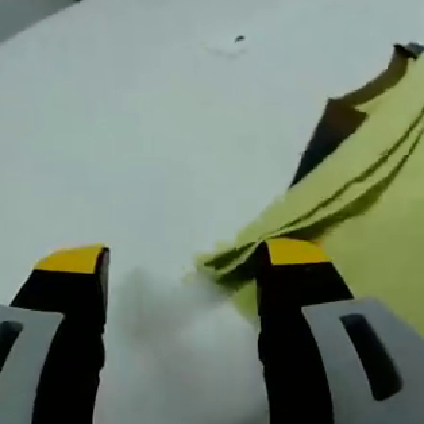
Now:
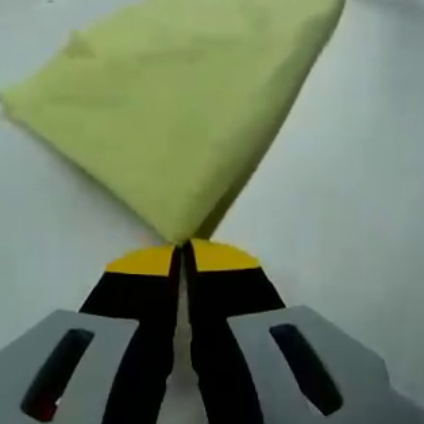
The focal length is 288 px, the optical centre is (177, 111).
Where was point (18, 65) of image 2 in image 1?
[222, 195]
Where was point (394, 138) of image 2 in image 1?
out of view
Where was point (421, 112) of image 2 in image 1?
out of view
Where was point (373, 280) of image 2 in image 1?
out of view
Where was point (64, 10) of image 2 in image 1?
[272, 66]
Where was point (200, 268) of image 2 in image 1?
on the gripper
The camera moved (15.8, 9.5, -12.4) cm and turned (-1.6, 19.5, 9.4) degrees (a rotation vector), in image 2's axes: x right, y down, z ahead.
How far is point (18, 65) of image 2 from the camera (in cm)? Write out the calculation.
Same point in image 1: (222, 195)
Lens distortion: too large to triangulate
Depth ≈ 28.5 cm
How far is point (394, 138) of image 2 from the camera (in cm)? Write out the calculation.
Same point in image 1: out of view, so can't triangulate
Depth ≈ 14.5 cm
